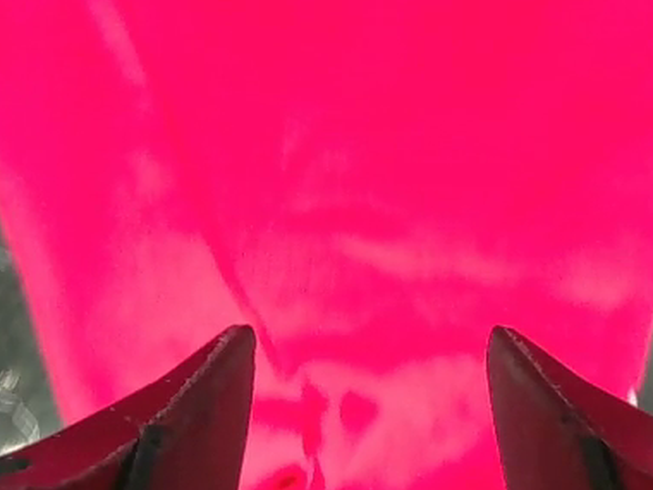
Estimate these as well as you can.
Along the viewing direction, how far away is the spot at (267, 337)? Round it.
=> 0.22 meters
Distance of the spot at (268, 343) from the lens? Round it.
=> 0.22 meters
Estimate how far from the lens the spot at (402, 181) is. Round it.
=> 0.19 meters
What's the distance between the spot at (559, 4) and the spot at (268, 343)? Round it.
=> 0.13 meters
